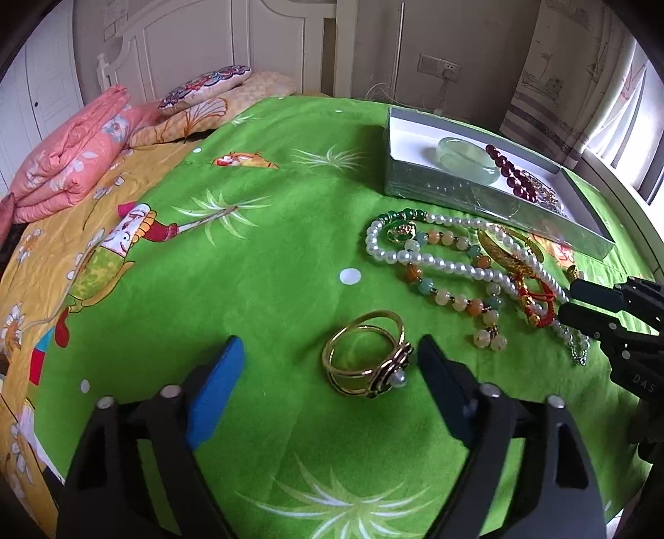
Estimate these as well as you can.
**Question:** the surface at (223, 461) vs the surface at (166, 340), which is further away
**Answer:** surface at (166, 340)

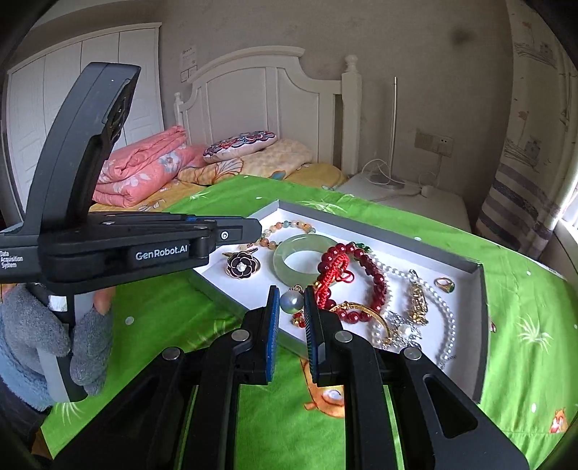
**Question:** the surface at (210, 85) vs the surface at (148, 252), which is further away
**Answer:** surface at (210, 85)

